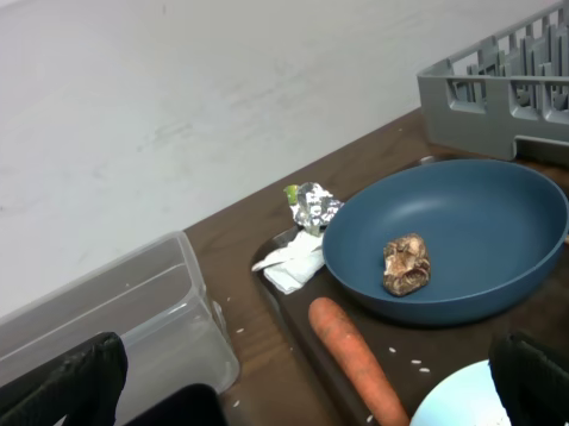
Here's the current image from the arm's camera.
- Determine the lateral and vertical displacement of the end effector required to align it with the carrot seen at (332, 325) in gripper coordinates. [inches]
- The gripper should go 0.7 in right and 5.3 in down.
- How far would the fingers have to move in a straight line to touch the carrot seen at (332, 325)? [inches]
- The gap is 8.2 in.
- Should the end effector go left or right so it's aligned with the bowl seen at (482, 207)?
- My answer: right.
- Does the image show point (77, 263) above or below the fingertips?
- Point (77, 263) appears above the fingertips in the image.
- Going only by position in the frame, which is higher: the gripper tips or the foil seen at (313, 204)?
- The foil seen at (313, 204) is higher in the frame.
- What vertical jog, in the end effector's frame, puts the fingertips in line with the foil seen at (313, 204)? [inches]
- For the arm to point straight at the foil seen at (313, 204), its up/down shift in the end effector's frame is 4.8 in down.
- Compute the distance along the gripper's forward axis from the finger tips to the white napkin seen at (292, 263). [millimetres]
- 271 mm in the pointing direction.
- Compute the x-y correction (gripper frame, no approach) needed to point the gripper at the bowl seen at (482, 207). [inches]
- To line the gripper up with the bowl seen at (482, 207) in its own frame, it should move 6.7 in right and 3.5 in down.
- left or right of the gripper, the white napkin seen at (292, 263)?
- left
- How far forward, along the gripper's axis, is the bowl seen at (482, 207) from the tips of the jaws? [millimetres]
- It's 274 mm.
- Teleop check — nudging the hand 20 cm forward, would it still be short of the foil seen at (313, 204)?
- Yes.
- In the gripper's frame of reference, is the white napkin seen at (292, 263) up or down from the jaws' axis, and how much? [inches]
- The gripper should go 6.0 in down.
